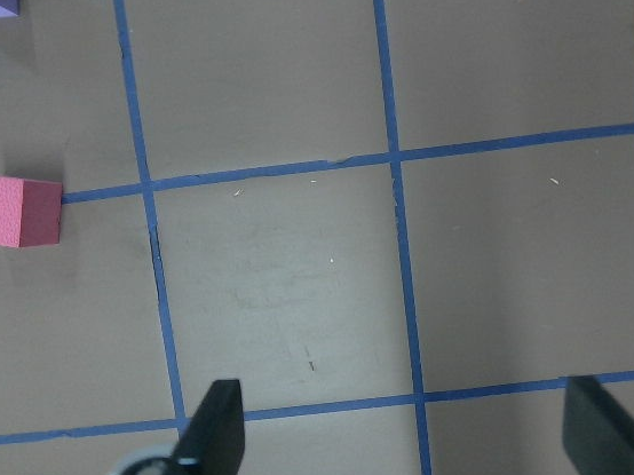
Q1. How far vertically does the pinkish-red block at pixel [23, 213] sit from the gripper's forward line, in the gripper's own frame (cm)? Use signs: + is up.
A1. +1.4

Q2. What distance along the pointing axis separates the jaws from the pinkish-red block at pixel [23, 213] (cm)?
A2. 30.7

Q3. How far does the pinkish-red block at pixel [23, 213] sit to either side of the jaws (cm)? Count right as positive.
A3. -31.4

